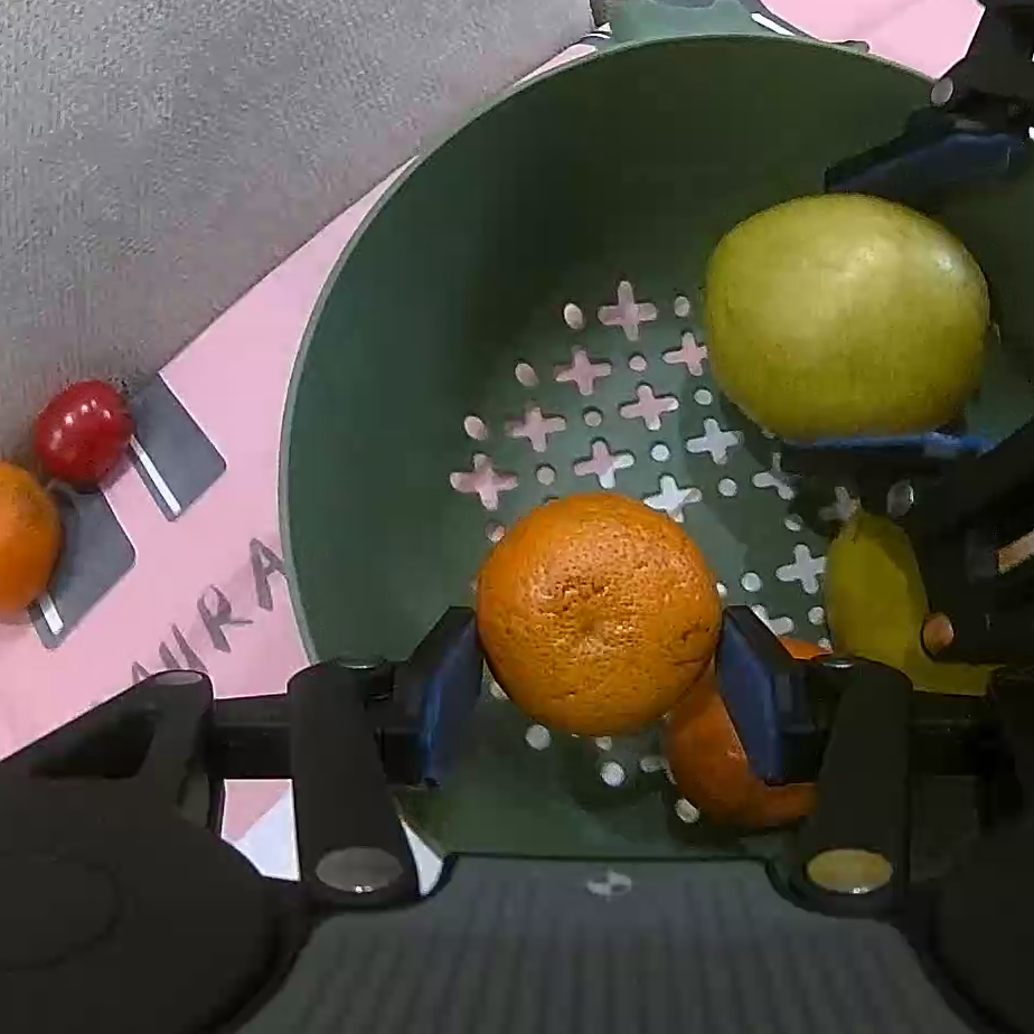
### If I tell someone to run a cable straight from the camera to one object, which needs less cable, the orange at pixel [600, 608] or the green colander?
the orange

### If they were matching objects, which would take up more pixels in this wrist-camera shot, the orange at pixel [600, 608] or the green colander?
the orange

